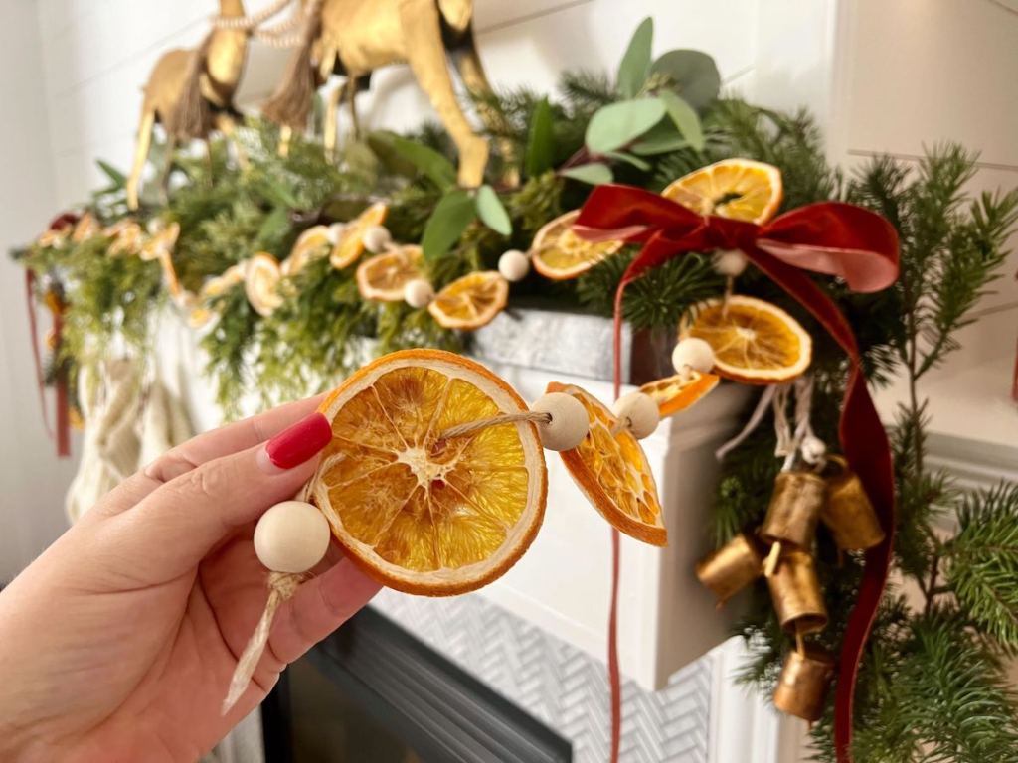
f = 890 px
I'd like to know the distance between the brass bell @ (850, 510) and the large dried orange slice @ (429, 474). In millimetres, please.
=> 229
Say the depth of the wooden bead @ (291, 537). In millimetres, please.
=> 262
what is distance between the wooden bead @ (291, 537) and the spot at pixel (566, 436)
In millimetres, please.
=> 91
I want the one farther from the camera, the brass bell @ (850, 510) or the large dried orange slice @ (429, 474).
=> brass bell
how far between the spot at pixel (974, 249) and the spot at pixel (512, 336)
In millimetres, please.
=> 240
Distance of the spot at pixel (974, 249) from the lens (millimetres)?
=> 420
